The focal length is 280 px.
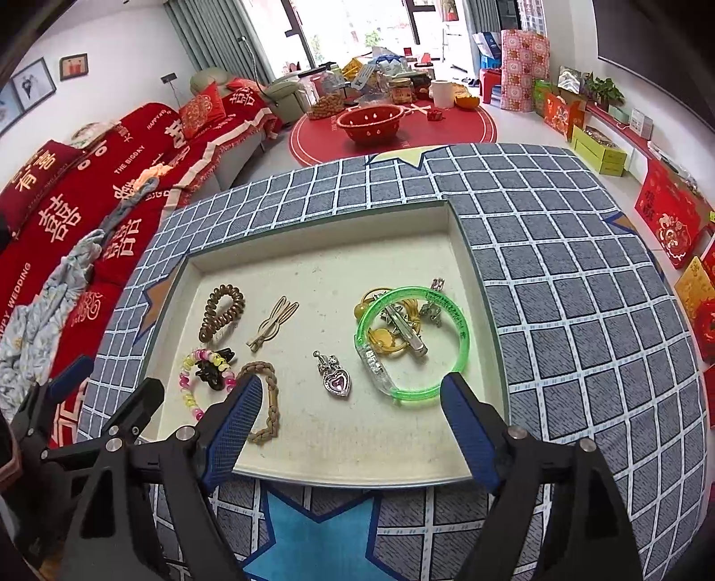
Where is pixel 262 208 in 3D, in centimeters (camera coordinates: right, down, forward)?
(-12.1, -13.4, 35.2)

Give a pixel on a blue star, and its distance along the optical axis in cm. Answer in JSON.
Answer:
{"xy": [312, 532], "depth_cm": 13.4}

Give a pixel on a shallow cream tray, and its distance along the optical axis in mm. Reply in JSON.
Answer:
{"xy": [322, 223], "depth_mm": 246}

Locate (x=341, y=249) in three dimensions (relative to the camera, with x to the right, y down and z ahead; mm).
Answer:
(-8, -54, 259)

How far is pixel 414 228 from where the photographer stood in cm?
23.9

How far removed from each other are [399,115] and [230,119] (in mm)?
1484

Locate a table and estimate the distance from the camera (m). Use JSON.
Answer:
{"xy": [558, 277], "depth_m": 0.186}

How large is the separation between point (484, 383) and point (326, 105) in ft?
3.531

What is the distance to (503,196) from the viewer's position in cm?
25.3

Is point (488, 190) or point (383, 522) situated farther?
point (488, 190)

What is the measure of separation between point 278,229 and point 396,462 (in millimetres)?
223

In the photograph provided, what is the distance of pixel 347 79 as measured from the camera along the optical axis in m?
1.003

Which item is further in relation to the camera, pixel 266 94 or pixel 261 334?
pixel 266 94

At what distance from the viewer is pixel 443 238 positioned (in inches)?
9.32

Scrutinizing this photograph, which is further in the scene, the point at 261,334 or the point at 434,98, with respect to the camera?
the point at 434,98

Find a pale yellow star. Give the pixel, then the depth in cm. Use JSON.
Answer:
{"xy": [403, 155], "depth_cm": 34.5}

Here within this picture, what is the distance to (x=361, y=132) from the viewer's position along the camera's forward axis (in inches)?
23.13

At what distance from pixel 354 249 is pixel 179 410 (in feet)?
0.743

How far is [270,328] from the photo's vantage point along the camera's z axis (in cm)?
22.8

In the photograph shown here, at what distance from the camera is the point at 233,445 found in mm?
80

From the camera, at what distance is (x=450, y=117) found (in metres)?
0.657
